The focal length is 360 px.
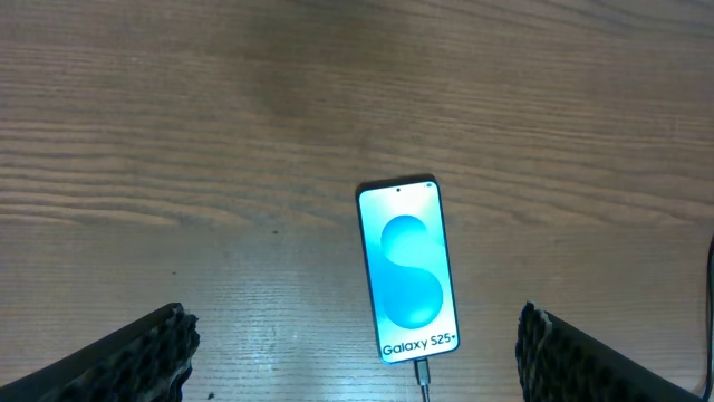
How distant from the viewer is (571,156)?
35.4cm

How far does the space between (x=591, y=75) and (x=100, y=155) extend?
455 millimetres

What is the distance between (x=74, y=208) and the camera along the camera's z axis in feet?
0.94

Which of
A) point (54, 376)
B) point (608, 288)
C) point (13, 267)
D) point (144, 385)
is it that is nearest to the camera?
point (54, 376)

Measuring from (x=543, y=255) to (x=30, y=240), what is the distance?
444 millimetres

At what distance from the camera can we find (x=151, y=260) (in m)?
0.30

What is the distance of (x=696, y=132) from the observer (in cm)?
37.7

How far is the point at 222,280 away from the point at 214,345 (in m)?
0.06

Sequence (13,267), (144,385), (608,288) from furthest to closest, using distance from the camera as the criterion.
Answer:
(608,288) → (13,267) → (144,385)

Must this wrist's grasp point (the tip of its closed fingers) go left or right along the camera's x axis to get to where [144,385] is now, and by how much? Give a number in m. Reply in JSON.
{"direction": "left", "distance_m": 0.048}

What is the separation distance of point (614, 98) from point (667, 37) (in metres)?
0.09

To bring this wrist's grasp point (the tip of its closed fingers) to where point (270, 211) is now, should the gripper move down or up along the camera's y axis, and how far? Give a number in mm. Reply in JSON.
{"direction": "up", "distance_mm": 25}

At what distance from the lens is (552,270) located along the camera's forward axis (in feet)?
1.15

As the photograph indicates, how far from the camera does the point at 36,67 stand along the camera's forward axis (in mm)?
283

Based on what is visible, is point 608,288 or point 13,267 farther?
point 608,288

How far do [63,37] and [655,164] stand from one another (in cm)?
55.5

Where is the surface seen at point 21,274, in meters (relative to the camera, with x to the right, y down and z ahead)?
(-0.266, 0.057, 0.283)

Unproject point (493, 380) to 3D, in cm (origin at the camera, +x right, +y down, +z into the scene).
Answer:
(12.7, 17.0, 34.3)

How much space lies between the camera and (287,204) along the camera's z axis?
0.31 m

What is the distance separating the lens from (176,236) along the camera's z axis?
300 mm

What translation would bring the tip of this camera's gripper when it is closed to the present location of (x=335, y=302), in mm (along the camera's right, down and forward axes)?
(-21, 55, 224)

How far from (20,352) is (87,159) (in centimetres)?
16.0

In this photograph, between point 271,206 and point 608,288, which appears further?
point 608,288

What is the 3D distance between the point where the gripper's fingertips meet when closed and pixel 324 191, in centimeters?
22.9

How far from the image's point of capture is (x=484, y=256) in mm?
341

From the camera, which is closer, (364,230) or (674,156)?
(364,230)

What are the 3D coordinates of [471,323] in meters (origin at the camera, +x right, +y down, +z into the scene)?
(0.105, 0.114, 0.339)
